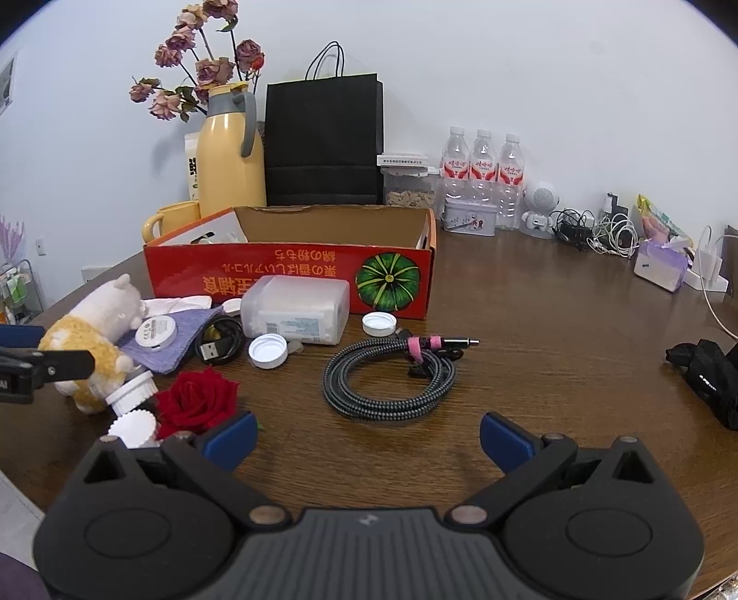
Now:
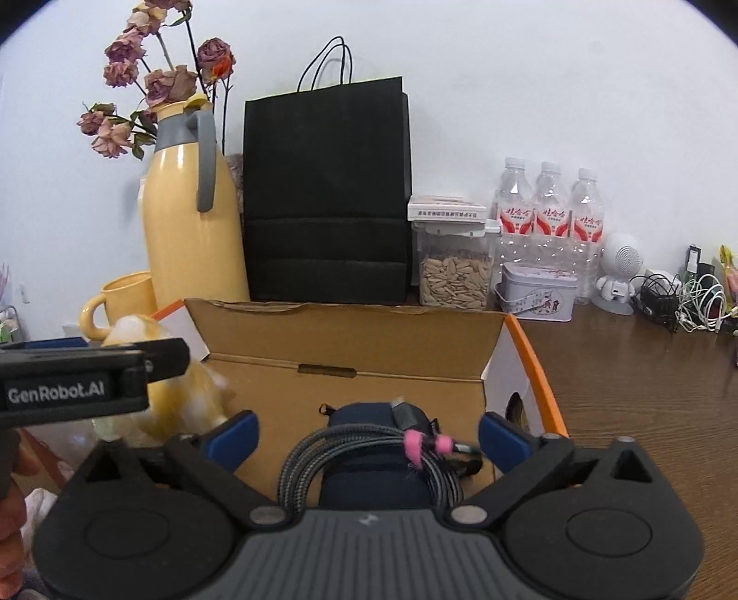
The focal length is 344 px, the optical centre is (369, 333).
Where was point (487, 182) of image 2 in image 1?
[438, 144]
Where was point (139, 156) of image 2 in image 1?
[185, 119]
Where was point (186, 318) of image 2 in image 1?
[233, 219]
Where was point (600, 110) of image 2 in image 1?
[528, 91]
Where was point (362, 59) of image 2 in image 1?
[351, 57]
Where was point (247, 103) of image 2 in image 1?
[269, 86]
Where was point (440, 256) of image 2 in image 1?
[399, 190]
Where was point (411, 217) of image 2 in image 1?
[379, 164]
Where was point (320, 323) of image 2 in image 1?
[321, 217]
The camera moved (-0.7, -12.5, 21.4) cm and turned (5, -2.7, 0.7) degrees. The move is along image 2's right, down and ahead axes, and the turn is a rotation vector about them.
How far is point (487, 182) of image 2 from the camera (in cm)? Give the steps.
Match in image 1: (438, 144)
Lens distortion: too large to triangulate
Depth by eye ~ 49.4 cm
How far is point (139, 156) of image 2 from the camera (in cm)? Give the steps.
Match in image 1: (185, 119)
Lens distortion: too large to triangulate
Depth by eye ~ 41.5 cm
